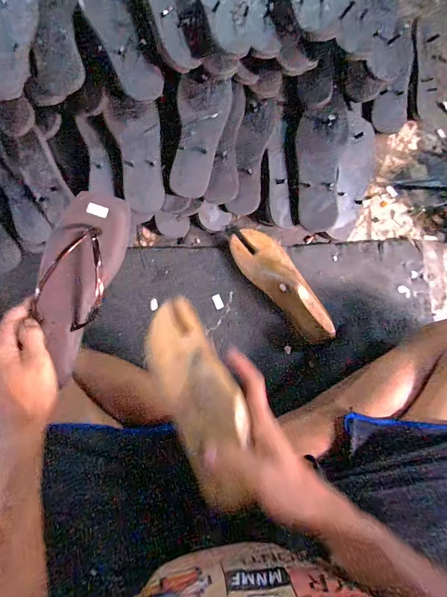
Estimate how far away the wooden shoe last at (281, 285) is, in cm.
54.8
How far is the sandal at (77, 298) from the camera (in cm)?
39.9
